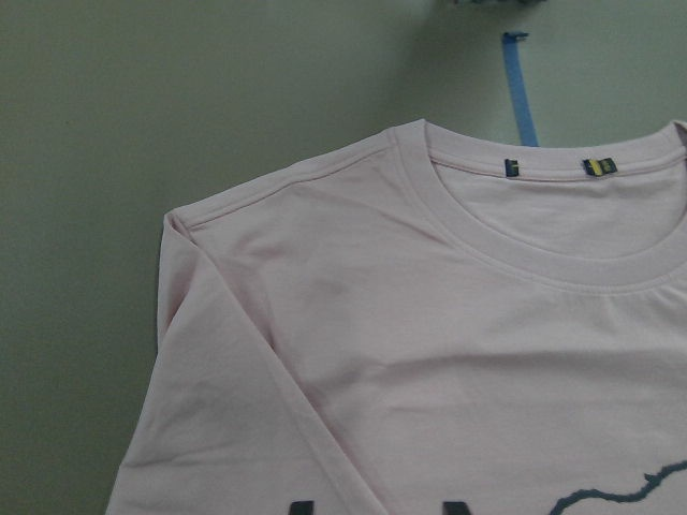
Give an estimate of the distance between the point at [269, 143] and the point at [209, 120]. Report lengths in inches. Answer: Approx. 1.6 inches
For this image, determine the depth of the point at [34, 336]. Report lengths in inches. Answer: Approx. 9.8 inches
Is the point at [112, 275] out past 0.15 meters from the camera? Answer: Yes
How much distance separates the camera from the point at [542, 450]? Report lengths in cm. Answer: Approx. 22.8 centimeters
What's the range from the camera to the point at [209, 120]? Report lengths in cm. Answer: Approx. 30.4 centimeters
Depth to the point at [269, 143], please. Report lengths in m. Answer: Approx. 0.298 meters
